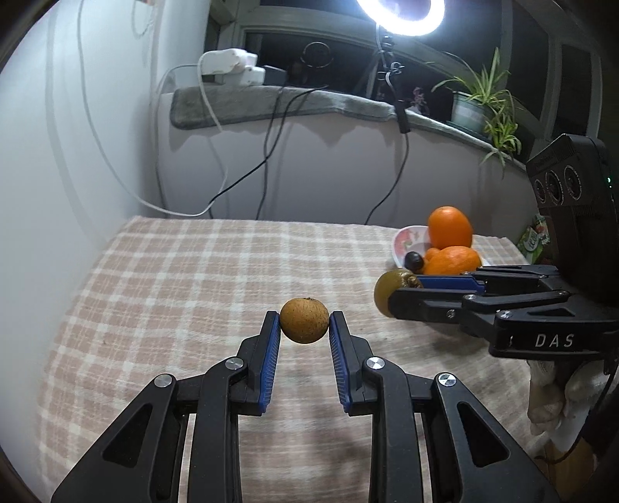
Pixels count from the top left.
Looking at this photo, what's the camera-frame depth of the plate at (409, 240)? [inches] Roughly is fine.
Approximately 12 inches.

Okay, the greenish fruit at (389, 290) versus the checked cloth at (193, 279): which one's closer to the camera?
The closer one is the greenish fruit.

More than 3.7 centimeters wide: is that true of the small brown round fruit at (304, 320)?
No.

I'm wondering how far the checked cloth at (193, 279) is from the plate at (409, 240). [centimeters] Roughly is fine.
Around 29 centimeters, point to point.

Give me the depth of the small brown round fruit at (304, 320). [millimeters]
108 millimeters or so.

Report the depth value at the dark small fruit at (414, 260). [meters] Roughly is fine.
Looks like 0.26 meters.

